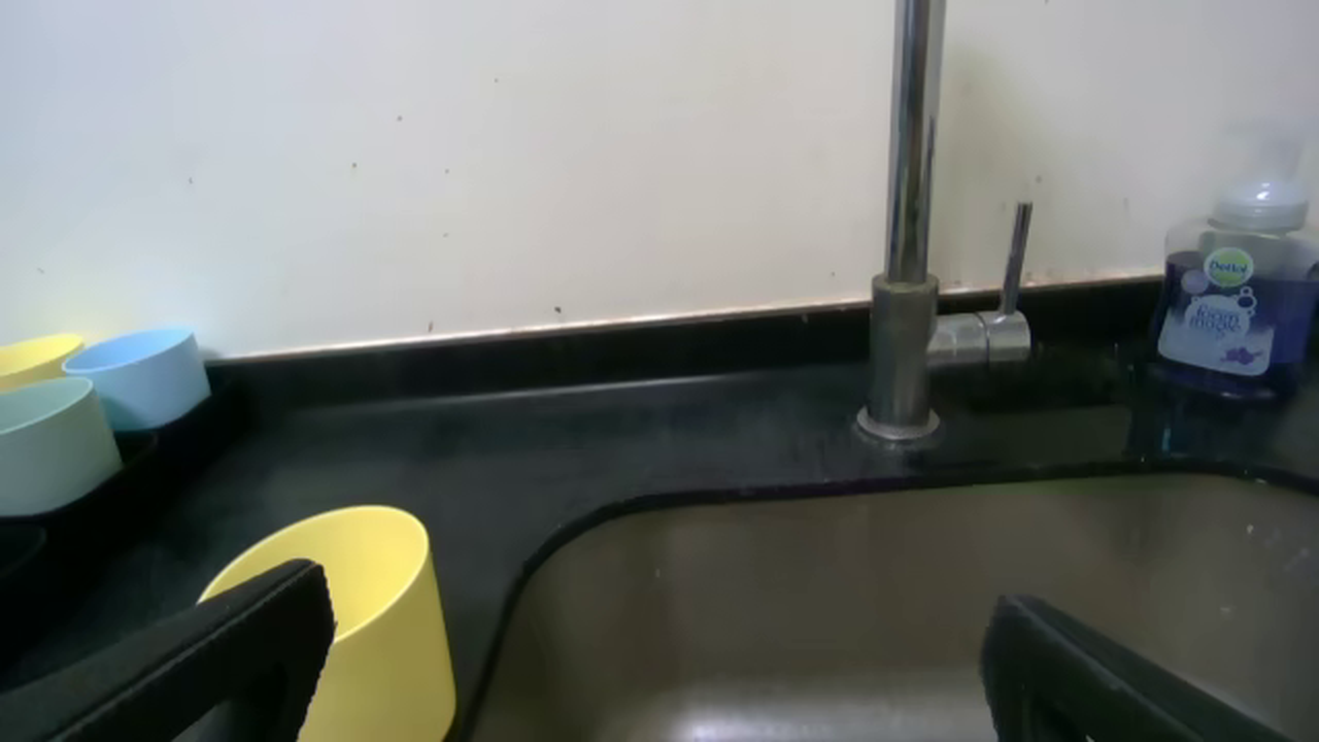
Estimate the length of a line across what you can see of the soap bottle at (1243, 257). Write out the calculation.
Actual span ≈ 14.7 cm
Opposite edges: (1221, 394), (1264, 137)
Apparent span = sqrt((1264 - 1221)^2 + (394 - 137)^2) = 261 px
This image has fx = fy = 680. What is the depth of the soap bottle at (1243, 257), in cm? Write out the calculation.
Distance from the camera = focal length * actual span / apparent span = 680 * 14.7 / 261 = 38.3 cm
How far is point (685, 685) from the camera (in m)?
0.446
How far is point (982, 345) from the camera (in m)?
0.387
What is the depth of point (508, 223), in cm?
47.7
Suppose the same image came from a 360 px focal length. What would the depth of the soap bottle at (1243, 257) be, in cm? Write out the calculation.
Distance from the camera = focal length * actual span / apparent span = 360 * 14.7 / 261 = 20.3 cm
